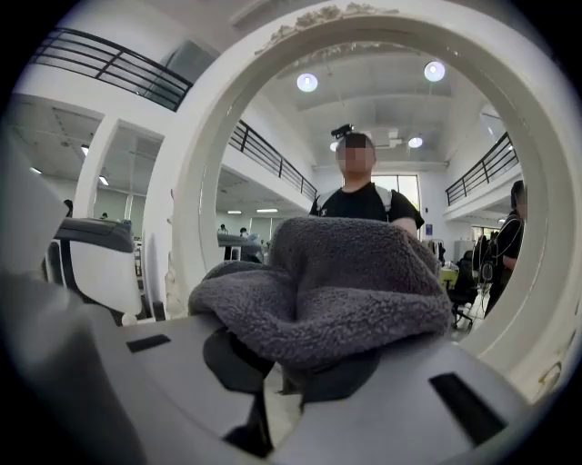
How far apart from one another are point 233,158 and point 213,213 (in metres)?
2.878

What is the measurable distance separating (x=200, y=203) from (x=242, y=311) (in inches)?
8.48

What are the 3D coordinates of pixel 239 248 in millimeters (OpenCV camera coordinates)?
(-337, 108, 833)

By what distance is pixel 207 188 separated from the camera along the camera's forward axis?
0.737ft

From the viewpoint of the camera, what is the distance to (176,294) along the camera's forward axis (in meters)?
0.187

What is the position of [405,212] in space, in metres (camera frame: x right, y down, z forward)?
(0.404, -0.070, 0.415)

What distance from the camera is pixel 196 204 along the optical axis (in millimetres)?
206

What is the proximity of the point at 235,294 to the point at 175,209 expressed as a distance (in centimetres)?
22.1

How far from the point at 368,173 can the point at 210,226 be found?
654 millimetres

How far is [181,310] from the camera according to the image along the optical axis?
18.4 cm

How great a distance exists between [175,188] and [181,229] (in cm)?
9.4

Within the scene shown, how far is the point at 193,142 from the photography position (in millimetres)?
203

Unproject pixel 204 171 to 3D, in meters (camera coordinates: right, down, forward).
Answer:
(-0.164, -0.111, 0.217)

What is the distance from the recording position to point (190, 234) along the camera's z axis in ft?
0.612

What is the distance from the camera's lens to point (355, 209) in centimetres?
52.6

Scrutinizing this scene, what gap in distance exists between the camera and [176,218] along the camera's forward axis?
185 mm

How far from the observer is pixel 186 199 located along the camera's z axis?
0.631 feet
